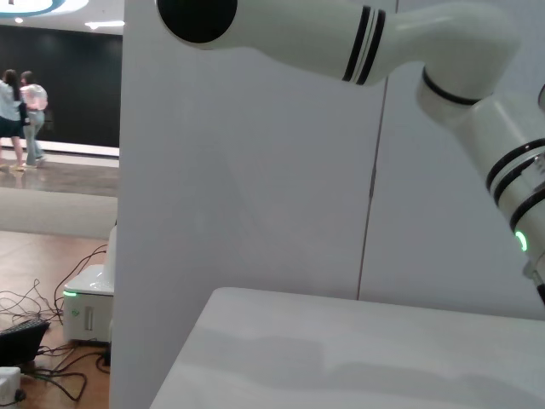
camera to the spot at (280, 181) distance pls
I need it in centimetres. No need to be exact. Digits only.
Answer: 76
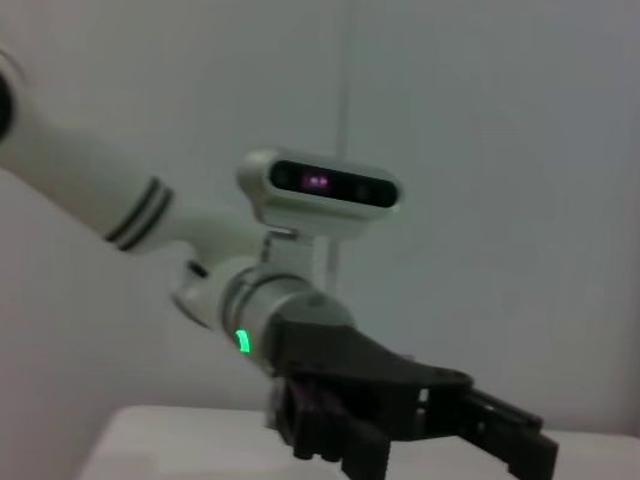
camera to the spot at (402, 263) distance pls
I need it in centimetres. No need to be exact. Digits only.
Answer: 80
